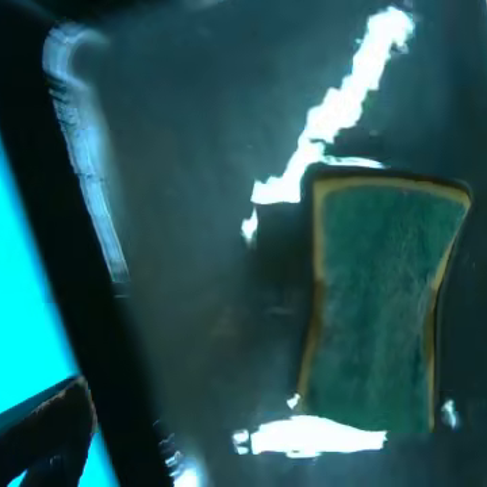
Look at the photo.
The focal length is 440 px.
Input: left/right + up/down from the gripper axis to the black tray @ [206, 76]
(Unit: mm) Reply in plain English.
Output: It's 38 mm left and 59 mm up in the gripper's frame.
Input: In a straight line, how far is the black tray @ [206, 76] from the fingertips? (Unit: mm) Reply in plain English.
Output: Close to 133 mm.
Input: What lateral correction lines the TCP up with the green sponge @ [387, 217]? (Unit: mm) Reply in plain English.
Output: Looks like 32 mm right.
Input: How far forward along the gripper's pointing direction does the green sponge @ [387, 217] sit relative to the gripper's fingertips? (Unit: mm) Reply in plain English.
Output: 82 mm.
